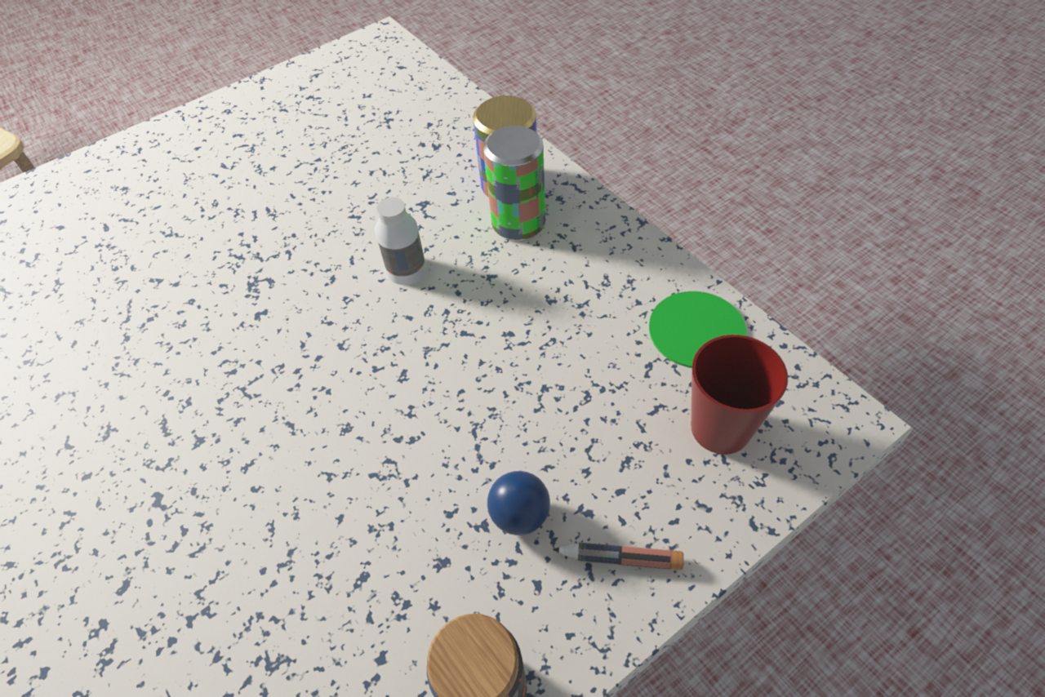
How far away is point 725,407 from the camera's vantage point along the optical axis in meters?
0.636

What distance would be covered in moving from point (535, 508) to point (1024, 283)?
1.811 meters

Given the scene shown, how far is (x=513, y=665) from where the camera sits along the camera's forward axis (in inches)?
20.47

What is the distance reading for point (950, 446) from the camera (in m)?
1.644

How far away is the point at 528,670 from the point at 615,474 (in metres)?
0.194

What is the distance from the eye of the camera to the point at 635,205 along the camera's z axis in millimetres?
2134

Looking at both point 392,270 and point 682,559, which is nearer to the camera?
point 682,559

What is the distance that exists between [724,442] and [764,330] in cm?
16.9

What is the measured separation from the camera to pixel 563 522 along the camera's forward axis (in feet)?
2.248

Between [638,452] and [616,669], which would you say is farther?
[638,452]

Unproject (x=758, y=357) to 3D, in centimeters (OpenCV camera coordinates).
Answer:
(21.6, 0.9, 68.4)

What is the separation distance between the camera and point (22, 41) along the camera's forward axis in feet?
9.170

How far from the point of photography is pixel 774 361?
0.669 m

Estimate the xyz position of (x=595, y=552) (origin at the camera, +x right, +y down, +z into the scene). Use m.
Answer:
(0.064, 0.177, 0.651)

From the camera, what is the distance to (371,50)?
3.780 feet

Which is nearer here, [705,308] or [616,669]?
[616,669]

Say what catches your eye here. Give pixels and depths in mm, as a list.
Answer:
- can [515,182]: 821 mm
- bottle [399,242]: 810 mm

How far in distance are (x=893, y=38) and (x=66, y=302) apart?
2.659 meters
